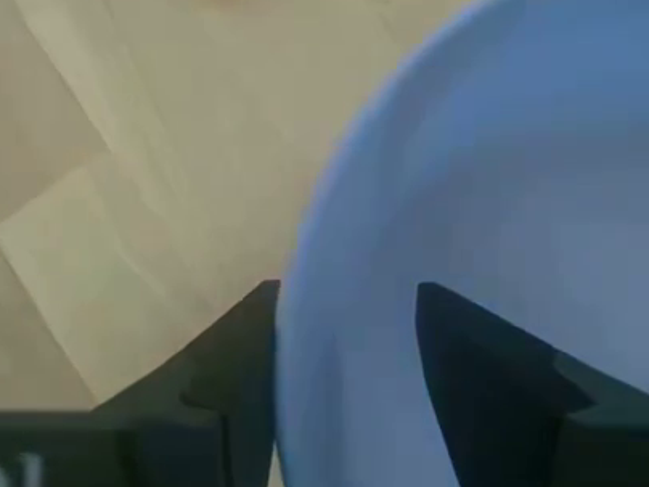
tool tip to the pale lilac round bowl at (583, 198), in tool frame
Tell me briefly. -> 7.3 cm right, 1.1 cm up and 4.7 cm forward in the gripper frame.
